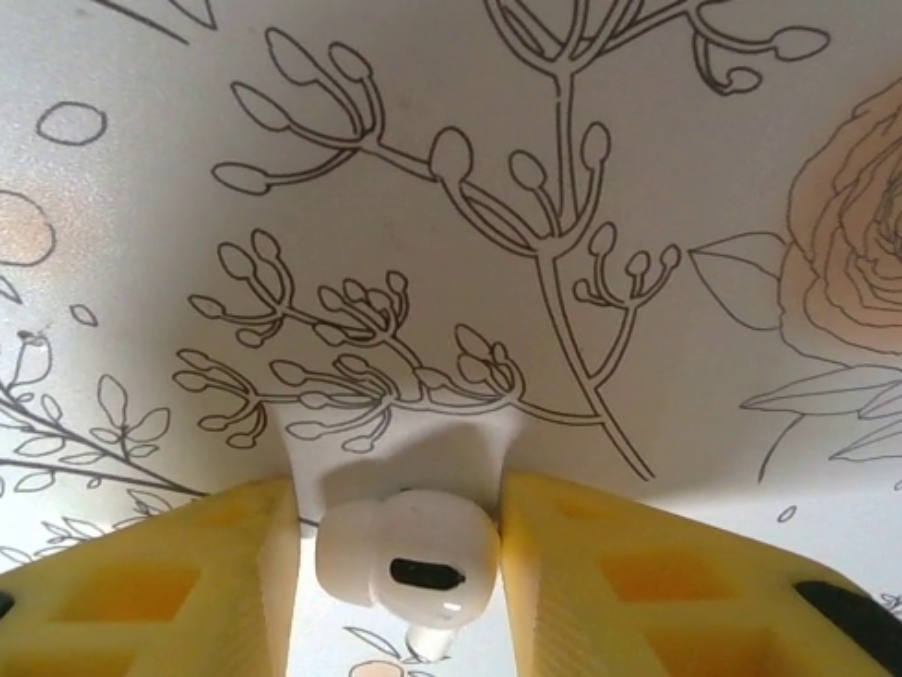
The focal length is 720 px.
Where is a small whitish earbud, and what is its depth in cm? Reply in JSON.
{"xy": [415, 552], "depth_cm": 8.6}
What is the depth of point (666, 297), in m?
0.08
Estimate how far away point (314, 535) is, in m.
0.10
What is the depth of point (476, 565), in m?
0.09
